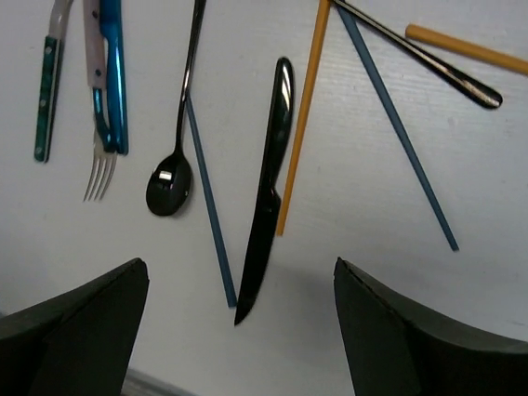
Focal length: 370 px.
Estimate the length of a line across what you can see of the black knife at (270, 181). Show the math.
Actual span: about 20.2 cm
Endpoints: (249, 313), (290, 62)
Span in pixels = sqrt((290 - 249)^2 + (313 - 62)^2) = 254 px
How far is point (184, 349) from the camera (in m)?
0.345
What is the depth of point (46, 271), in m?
0.388
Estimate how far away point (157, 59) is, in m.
0.299
